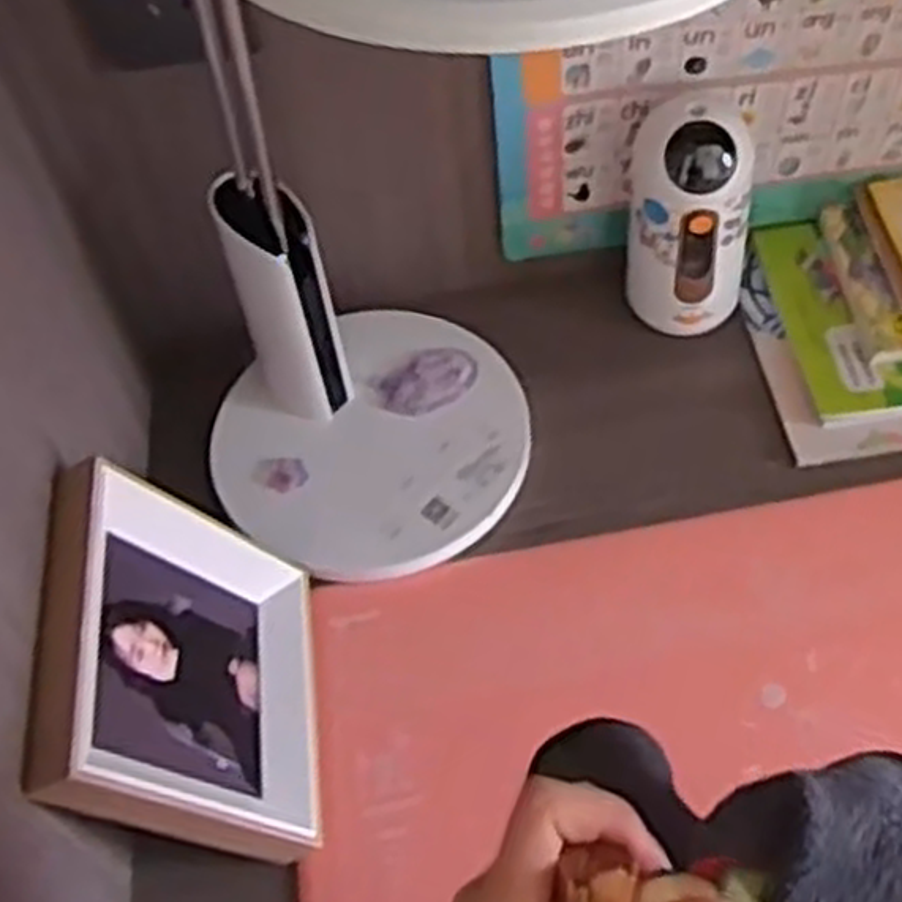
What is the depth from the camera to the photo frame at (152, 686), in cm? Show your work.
Edges: (165, 491), (167, 838)
Physical span across the view ≈ 18.6 cm
Span in the image = sqrt((167 - 165)^2 + (838 - 491)^2) = 347 px
Focal length ≈ 1190 px
Distance = focal length * physical span / span in the image = 1190 * 18.6 / 347 = 63.8 cm
